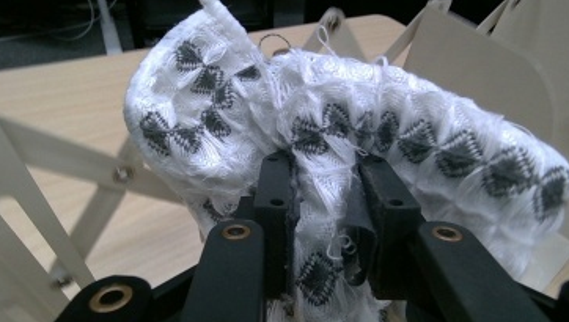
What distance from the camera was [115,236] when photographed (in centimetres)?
24.4

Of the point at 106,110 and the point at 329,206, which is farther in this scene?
the point at 106,110

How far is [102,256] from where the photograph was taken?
0.232m

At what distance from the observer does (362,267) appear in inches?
3.33

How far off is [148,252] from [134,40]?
99.5 cm

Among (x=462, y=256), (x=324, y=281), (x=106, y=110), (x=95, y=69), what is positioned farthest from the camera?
(x=95, y=69)

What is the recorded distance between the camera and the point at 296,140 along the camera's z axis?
99mm

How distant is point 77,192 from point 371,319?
0.852 feet

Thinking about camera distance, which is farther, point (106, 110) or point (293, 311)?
point (106, 110)

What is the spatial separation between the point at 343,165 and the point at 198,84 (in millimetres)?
57

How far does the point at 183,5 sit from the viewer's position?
1078 mm

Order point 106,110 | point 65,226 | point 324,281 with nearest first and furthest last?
point 324,281 < point 65,226 < point 106,110

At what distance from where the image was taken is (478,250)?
6.4 centimetres

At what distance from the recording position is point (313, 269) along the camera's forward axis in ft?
0.283

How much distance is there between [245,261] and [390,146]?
5.6 cm

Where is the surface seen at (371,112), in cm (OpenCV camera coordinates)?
(2.6, -1.4, 9.9)

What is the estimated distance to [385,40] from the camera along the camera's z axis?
1.749 ft

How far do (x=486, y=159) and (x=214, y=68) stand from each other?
9.0 cm

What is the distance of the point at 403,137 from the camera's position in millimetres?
96

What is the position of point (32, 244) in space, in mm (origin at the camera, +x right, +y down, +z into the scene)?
(-171, 57, 234)

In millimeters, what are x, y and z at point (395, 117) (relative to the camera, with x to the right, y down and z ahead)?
(32, -13, 97)

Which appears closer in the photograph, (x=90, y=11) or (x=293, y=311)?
(x=293, y=311)

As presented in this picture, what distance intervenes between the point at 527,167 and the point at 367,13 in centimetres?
152.0
